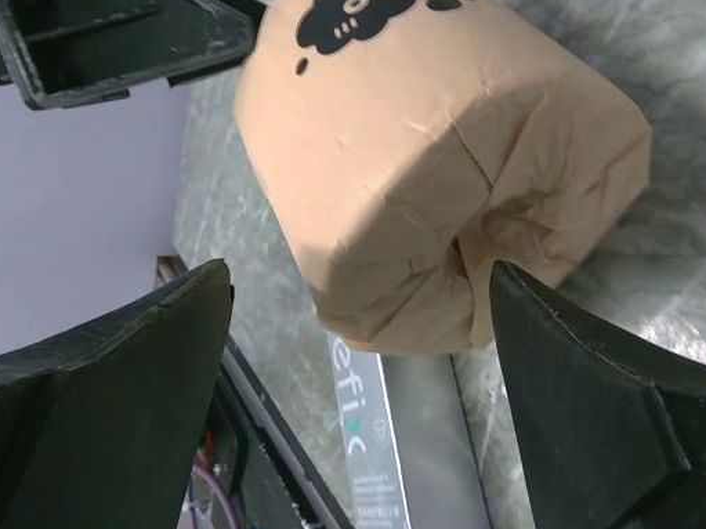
Prompt: The shelved tan roll at column 430, row 141 width in cm? Leave out the unit.
Response: 9.2

Prompt: Depth estimate for the shelved tan roll at column 430, row 141, please. Use cm. Leave out the unit.
Response: 12.4

Prompt: wondering how long the shelved tan roll at column 430, row 141 is
Use cm. Leave out the unit.
Response: 13.1

